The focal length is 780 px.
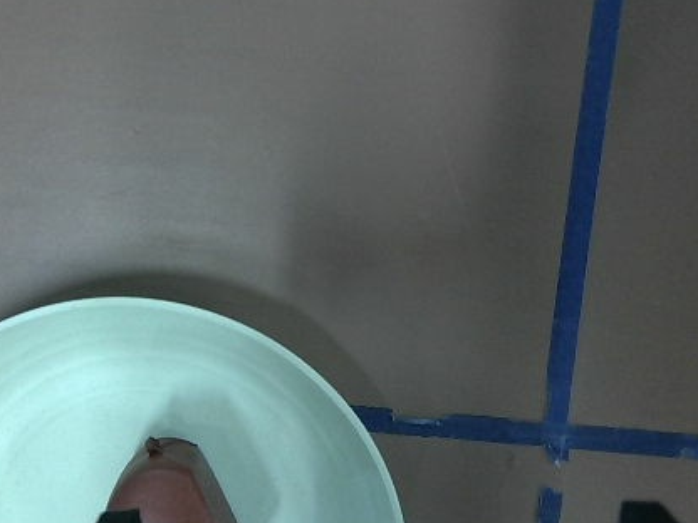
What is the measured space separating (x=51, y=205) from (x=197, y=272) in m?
0.059

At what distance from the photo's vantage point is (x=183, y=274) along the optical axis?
0.289 m

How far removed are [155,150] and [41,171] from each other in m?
0.043

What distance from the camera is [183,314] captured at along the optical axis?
0.866 ft

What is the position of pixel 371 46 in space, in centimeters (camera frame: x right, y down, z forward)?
(0.8, -7.8, 27.9)

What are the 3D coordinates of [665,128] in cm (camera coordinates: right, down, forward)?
(11.5, -4.8, 28.7)

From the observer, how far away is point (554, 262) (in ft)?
0.962

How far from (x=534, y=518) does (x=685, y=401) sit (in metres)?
0.073

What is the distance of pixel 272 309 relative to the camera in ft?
0.959

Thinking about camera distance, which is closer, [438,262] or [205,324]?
[205,324]

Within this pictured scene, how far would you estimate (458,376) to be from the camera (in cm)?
29.8

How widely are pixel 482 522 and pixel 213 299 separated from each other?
13.6 cm

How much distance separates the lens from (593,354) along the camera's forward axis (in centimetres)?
29.9

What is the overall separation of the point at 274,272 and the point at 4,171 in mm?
106

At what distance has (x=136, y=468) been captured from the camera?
0.870 feet

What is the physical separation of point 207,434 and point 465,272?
0.378 feet

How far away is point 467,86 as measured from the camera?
11.12 inches

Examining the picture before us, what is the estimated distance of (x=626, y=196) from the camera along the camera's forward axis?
0.290 meters

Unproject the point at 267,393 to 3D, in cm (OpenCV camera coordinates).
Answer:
(-3.0, 4.9, 29.0)

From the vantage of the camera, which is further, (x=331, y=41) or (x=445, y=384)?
(x=445, y=384)
